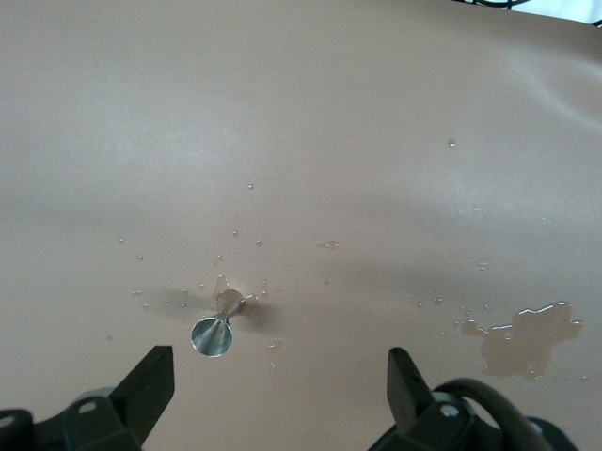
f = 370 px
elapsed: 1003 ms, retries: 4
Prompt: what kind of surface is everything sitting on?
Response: It's a smooth, pale beige surface with a slight sheen, and it's wet in places.

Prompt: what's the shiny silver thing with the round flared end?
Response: It looks like a small metal double-ended measuring cup, similar to a jigger, lying on its side.

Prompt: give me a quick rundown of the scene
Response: A small shiny metal piece with flared ends lies on a pale, smooth surface, with droplets scattered around it and a larger spill of liquid off to the right. Two black gripper fingers poke in at the bottom, and some dark cables show at the top right corner.

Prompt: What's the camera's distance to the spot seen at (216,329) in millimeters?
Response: 426 millimetres.

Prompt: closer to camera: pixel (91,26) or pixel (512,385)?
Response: Pixel (91,26).

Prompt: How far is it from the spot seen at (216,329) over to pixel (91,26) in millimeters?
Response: 424 millimetres.

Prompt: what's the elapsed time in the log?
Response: The elapsed time is 1003 ms.

